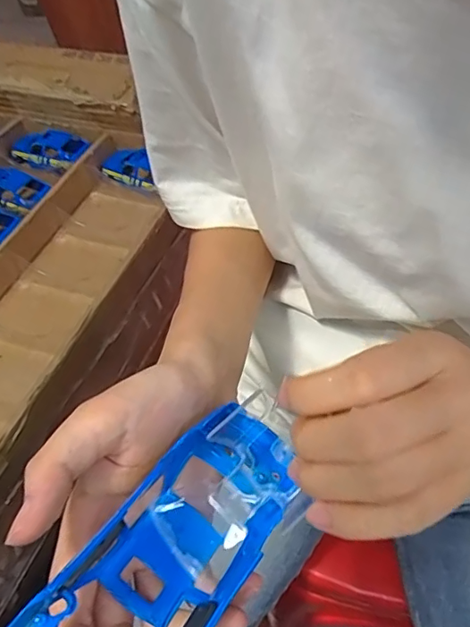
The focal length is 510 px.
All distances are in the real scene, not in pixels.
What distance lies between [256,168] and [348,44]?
10.9cm

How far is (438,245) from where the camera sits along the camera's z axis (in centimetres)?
24.3

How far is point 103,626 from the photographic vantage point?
18.9 cm

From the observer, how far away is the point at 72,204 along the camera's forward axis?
68.9cm

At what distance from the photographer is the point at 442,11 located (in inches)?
7.35

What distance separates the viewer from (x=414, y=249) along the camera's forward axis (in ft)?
0.83

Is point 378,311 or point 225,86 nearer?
point 225,86

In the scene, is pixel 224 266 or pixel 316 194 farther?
pixel 224 266

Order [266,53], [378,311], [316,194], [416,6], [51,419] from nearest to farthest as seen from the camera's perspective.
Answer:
[416,6] → [266,53] → [316,194] → [378,311] → [51,419]

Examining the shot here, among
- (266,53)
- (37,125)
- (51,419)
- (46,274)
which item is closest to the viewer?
(266,53)

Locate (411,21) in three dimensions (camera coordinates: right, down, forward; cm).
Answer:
(6.7, -10.9, 19.5)

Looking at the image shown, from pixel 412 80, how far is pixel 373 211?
6.4cm

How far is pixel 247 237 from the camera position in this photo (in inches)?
14.36

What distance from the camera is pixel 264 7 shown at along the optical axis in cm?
22.6

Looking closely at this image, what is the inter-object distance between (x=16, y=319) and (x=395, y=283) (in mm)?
450

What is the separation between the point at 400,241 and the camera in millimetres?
256

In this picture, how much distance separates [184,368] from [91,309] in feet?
1.07

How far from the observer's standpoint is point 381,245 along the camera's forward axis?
26.6 cm

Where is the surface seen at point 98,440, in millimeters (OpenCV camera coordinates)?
(-49, 47, 188)

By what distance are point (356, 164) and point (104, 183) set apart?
0.53 metres

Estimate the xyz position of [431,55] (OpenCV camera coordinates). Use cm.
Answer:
(7.6, -9.9, 19.9)

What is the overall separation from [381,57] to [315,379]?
0.14 meters

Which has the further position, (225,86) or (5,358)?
(5,358)
